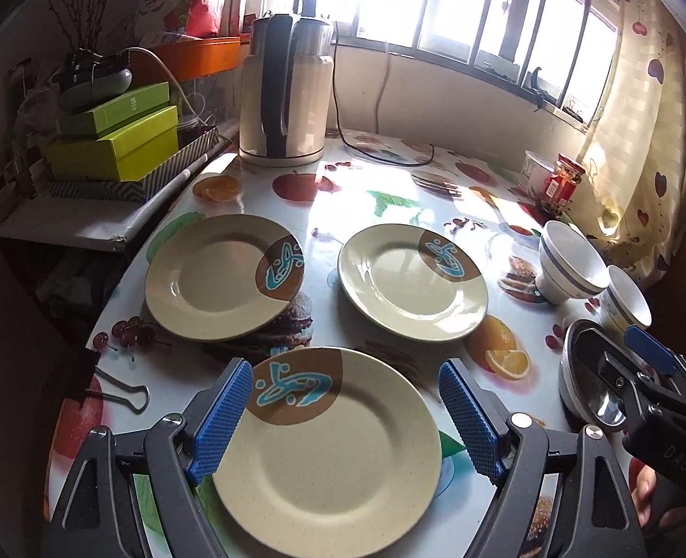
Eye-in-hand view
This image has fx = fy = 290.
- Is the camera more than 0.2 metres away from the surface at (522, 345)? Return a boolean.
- True
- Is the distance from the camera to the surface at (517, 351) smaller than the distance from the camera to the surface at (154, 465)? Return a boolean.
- False
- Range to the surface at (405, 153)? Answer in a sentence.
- The surface at (405, 153) appears at a camera distance of 0.518 metres.
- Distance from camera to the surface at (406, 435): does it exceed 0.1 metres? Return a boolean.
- True
